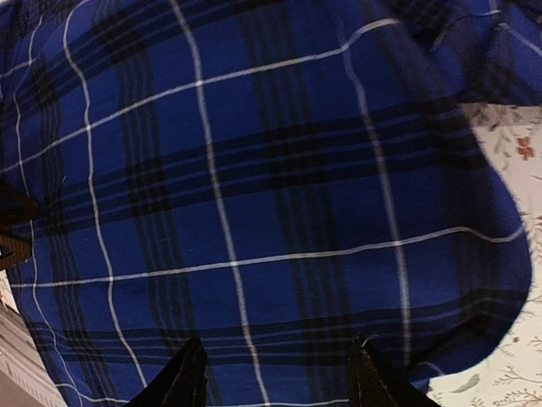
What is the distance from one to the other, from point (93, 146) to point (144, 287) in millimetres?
119

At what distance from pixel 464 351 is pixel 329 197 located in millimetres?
137

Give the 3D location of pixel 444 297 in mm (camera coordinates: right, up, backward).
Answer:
(106, -59, -150)

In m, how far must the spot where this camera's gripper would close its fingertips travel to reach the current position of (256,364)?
0.112

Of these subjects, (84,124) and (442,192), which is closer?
(442,192)

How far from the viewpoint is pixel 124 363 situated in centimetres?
20.4

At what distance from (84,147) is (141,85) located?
0.073 meters

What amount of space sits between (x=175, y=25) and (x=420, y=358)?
0.951ft

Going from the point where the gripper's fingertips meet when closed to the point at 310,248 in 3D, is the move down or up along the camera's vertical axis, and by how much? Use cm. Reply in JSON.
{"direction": "up", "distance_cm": 2.4}

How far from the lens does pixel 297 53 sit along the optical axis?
0.546 ft

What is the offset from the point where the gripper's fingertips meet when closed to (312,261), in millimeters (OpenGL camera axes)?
(23, 16, -80)

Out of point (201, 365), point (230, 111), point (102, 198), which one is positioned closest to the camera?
point (201, 365)

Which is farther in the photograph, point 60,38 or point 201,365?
point 60,38

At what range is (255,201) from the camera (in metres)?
0.177

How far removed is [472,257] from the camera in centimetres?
14.7

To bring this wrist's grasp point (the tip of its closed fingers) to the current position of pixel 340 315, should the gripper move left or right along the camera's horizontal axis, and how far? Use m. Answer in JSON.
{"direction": "right", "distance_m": 0.042}

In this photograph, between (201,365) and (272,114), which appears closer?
(201,365)

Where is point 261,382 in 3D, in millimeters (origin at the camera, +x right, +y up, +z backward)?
(-8, -134, -186)

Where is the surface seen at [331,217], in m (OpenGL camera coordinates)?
(0.035, -0.009, -0.170)

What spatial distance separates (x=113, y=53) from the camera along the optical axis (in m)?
0.184

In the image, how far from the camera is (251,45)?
0.562 feet

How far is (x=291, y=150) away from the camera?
174 millimetres

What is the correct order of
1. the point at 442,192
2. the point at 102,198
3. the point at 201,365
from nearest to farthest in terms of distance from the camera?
1. the point at 201,365
2. the point at 442,192
3. the point at 102,198

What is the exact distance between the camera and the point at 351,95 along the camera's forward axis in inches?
6.49

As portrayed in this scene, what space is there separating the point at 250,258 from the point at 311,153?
7.5cm

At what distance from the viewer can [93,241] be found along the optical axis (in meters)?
0.202

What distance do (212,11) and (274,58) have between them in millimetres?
61
